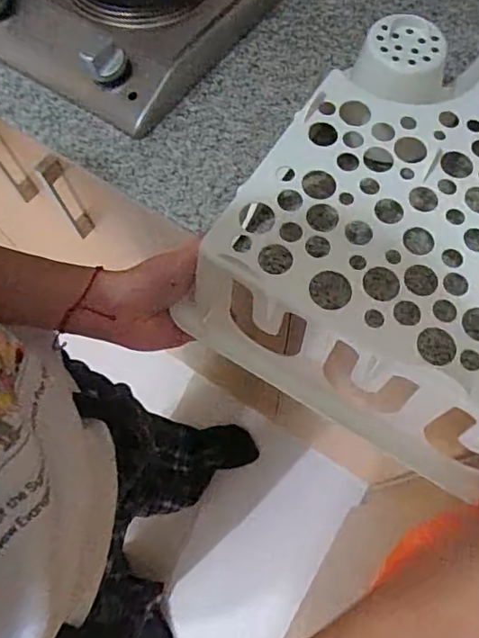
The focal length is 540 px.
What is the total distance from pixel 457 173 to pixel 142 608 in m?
1.070

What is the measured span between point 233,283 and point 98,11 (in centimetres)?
37.4

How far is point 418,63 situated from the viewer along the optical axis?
0.410m

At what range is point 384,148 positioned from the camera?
0.384 metres

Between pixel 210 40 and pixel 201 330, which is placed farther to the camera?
pixel 210 40

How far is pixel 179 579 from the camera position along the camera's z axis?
1190 millimetres

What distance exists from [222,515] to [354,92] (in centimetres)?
104.1

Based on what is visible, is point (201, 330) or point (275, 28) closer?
point (201, 330)

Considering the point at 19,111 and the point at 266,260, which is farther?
the point at 19,111

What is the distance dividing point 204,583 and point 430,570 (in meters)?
0.956

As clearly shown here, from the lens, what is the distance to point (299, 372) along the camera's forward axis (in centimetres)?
42.6

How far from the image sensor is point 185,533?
4.042 feet

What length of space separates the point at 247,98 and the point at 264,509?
0.953 m

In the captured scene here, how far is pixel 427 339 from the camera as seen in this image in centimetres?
33.5

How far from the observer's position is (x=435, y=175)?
37.4 cm

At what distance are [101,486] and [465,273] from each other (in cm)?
29.9

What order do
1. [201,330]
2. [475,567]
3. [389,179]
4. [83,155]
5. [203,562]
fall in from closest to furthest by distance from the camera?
[475,567], [389,179], [201,330], [83,155], [203,562]

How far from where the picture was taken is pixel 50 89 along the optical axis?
543 mm

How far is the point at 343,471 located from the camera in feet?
4.033

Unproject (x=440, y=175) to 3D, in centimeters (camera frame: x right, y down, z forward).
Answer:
(14.7, -10.5, 37.3)

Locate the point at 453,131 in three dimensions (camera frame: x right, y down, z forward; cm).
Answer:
(16.3, -14.2, 38.3)

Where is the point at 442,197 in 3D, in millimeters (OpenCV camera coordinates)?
(145, -87, 367)

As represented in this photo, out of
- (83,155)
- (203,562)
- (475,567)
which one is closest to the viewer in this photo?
(475,567)
